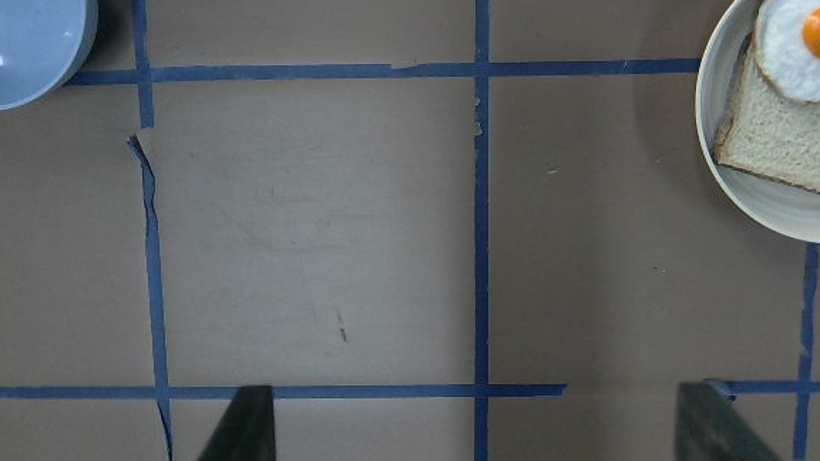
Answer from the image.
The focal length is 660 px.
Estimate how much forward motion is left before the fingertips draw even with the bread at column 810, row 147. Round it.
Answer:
30 centimetres.
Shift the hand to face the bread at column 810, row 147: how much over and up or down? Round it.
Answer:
Right: 25 centimetres / up: 4 centimetres.
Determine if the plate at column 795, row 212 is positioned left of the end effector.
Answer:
Nope.
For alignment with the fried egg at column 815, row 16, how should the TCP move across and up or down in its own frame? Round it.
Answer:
Right: 24 centimetres / up: 12 centimetres.
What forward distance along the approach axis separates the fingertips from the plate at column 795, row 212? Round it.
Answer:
31 centimetres.
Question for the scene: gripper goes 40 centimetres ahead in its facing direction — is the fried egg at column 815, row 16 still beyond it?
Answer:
Nope.
